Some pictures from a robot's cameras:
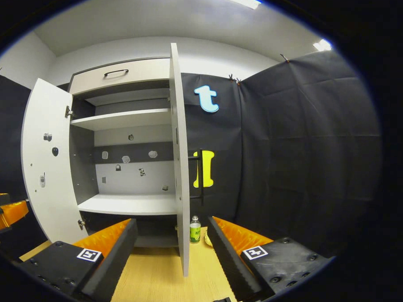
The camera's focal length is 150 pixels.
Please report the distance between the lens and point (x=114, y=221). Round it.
approx. 59 cm
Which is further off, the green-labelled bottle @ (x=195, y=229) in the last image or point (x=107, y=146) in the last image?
point (x=107, y=146) in the last image
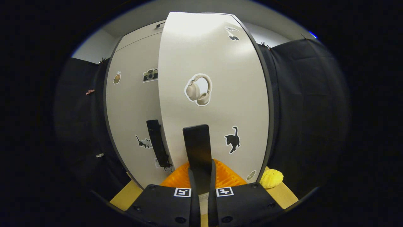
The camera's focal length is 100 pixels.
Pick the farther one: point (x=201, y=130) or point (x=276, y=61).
point (x=276, y=61)
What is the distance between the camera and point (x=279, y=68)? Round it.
approx. 38 cm
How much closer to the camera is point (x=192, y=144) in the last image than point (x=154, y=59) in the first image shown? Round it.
43 cm
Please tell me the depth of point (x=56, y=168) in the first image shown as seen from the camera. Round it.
approx. 32 cm
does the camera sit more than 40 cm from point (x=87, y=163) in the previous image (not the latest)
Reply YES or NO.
YES
